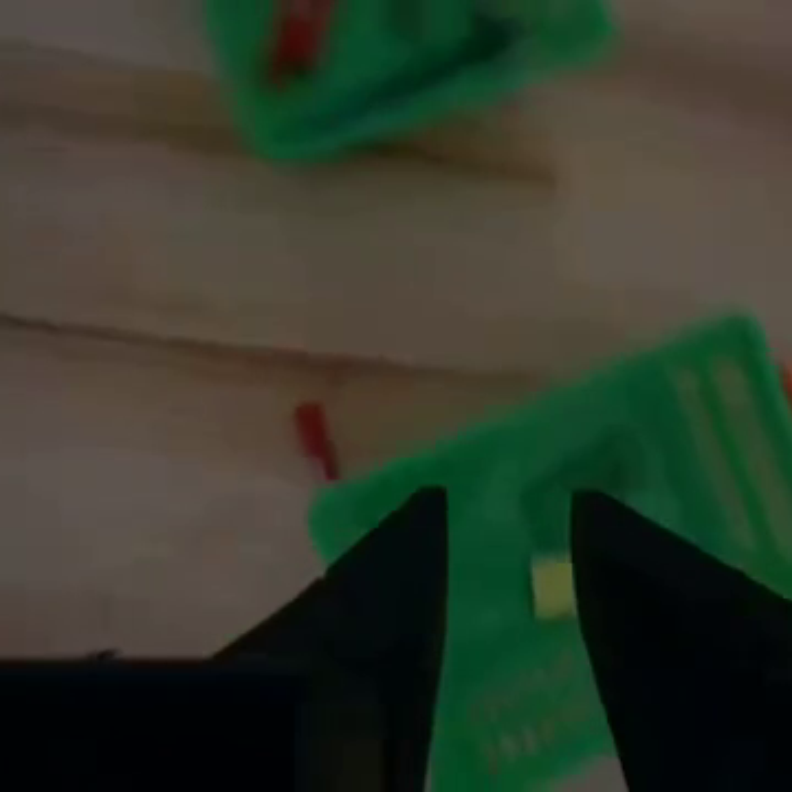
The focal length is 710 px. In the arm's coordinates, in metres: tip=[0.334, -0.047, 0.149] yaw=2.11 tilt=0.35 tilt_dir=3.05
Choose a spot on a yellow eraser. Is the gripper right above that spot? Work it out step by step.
Yellow eraser: at (553, 592)
Where the gripper would land: (391, 425)
Error right in the image ~ 0.059 m
Error up in the image ~ -0.065 m
Image right, in the arm's axes = (cos(yaw), sin(yaw)) = (cos(2.11), sin(2.11)) = (-0.513, 0.858)
Image up, in the arm's axes = (-sin(yaw), cos(yaw)) = (-0.858, -0.513)
Move = error right * image right + error up * image up = 0.059 * (-0.513, 0.858) + (-0.065) * (-0.858, -0.513) = (0.026, 0.084) m
Target = tip + move = (0.334, -0.047) + (0.026, 0.084) = (0.360, 0.037) m
Distance to move = sqrt(0.026**2 + 0.084**2) = 0.088 m
Lined up (within 0.02 m)? 0.088 >= 0.02, so no
